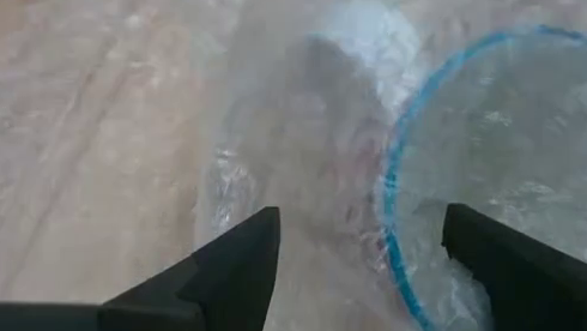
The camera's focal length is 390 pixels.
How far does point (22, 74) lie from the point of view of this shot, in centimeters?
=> Around 16.7 centimeters.
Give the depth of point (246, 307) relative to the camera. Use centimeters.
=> Approximately 7.7 centimeters.
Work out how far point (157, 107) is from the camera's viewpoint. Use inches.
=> The camera is 6.9 inches from point (157, 107).
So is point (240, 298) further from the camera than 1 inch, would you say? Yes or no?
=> yes
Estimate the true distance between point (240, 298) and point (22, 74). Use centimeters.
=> It's about 15.2 centimeters.
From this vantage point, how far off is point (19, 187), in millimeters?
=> I'd estimate 162 millimeters.
